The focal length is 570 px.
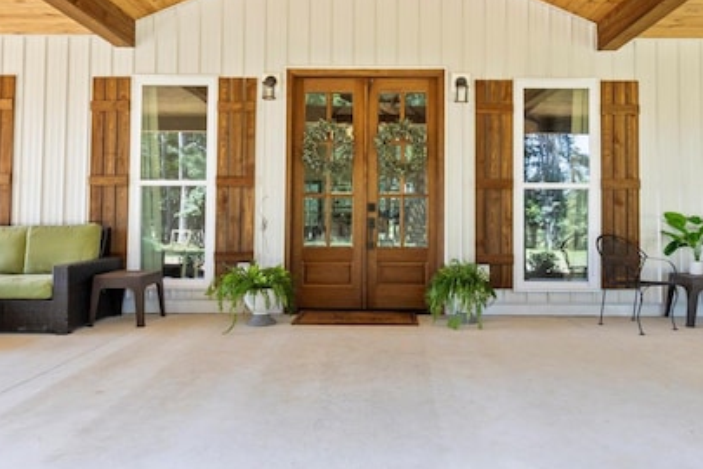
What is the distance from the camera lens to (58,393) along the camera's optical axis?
10.7 ft

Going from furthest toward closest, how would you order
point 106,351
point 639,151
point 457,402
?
point 639,151 → point 106,351 → point 457,402

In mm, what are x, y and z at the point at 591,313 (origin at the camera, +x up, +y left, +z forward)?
(-755, -2320, 5491)

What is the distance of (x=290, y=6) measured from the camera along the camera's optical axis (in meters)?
5.54

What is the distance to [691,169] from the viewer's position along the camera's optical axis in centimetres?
546

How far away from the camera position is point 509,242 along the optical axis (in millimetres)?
5530

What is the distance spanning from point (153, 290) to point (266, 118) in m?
2.01

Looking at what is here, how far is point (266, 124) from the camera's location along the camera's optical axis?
5605 millimetres

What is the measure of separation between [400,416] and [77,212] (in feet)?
13.9

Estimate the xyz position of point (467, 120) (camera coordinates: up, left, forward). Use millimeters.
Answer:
(1125, -1150, 5509)

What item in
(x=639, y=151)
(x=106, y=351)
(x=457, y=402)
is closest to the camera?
(x=457, y=402)

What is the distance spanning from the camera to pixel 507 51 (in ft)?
18.0

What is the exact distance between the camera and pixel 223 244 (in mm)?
5641

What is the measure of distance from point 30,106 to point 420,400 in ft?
16.2

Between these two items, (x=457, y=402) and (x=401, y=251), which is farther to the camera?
(x=401, y=251)

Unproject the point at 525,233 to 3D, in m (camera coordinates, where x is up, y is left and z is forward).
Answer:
(0.02, -1.71, 5.56)

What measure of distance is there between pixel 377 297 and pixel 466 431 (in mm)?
3043

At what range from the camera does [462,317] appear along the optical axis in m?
5.16

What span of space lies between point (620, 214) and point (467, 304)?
6.05ft

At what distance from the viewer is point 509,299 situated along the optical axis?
5.58 metres

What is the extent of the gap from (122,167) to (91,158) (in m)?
0.32

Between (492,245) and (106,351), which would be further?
(492,245)

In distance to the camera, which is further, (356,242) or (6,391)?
(356,242)
